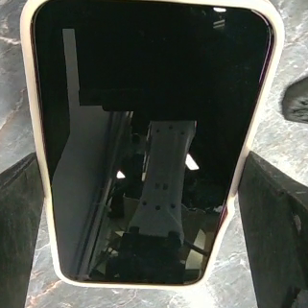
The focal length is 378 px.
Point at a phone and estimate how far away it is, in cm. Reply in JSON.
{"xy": [151, 102], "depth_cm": 12.3}
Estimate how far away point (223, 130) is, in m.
0.128
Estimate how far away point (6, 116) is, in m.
0.186
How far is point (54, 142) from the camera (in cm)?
13.0
